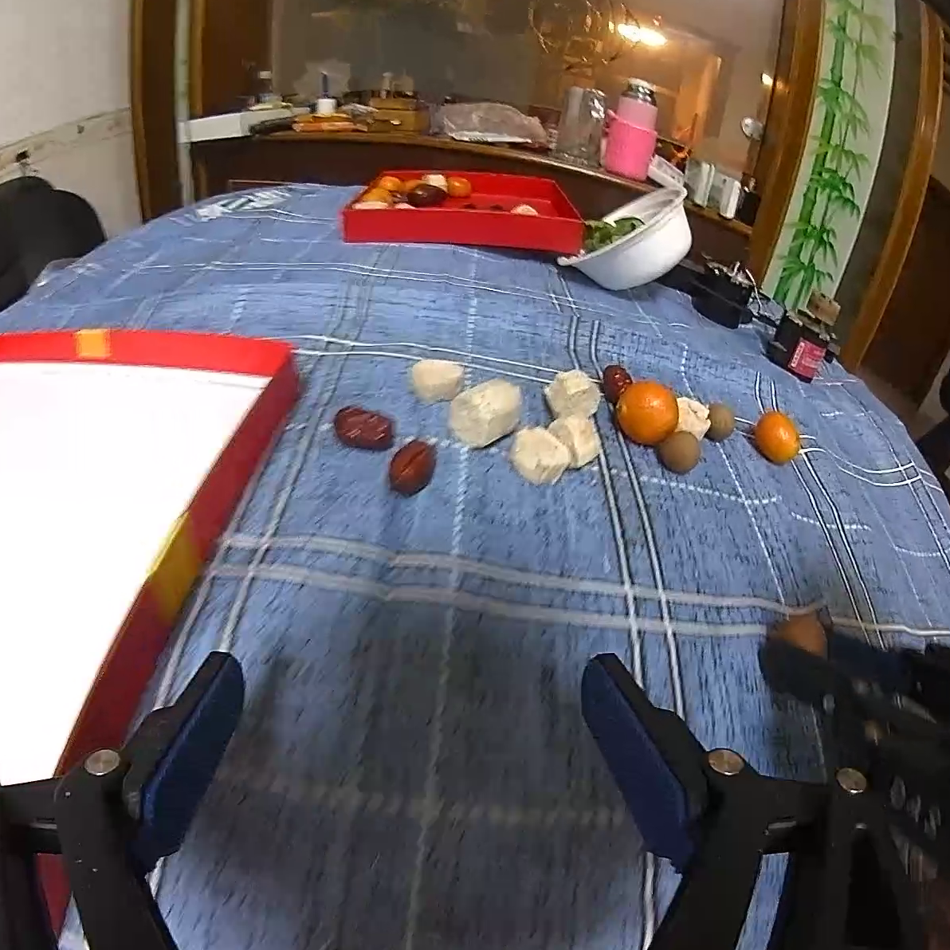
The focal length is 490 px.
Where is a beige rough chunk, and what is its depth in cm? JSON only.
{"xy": [433, 378], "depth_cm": 23.6}
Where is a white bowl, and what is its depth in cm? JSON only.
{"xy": [660, 245], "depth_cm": 31.9}
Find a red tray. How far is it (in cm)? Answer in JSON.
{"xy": [447, 224], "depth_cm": 39.9}
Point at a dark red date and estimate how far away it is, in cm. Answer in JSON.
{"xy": [411, 469], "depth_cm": 19.4}
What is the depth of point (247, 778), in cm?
12.2
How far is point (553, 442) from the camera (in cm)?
21.1
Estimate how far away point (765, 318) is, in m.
0.395
